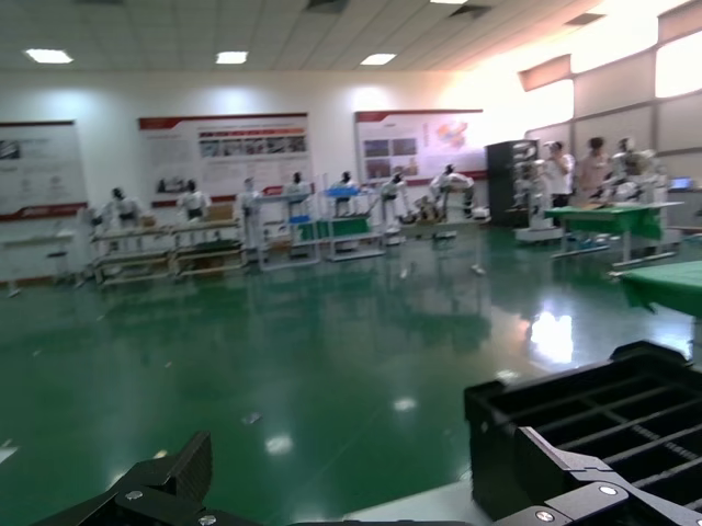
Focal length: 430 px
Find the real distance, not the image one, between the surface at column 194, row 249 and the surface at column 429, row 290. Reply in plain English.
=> Going straight from the surface at column 194, row 249 to the surface at column 429, row 290 covers 3.63m.
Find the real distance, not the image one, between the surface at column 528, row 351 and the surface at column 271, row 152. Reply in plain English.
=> Going straight from the surface at column 528, row 351 to the surface at column 271, row 152 covers 6.08m.
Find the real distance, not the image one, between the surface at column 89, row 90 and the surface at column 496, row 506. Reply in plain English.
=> Going straight from the surface at column 89, row 90 to the surface at column 496, row 506 covers 8.15m.
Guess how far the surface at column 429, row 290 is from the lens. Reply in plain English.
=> The surface at column 429, row 290 has a depth from the camera of 4.54m.
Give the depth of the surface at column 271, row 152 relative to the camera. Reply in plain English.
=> The estimated depth of the surface at column 271, row 152 from the camera is 7.75m.
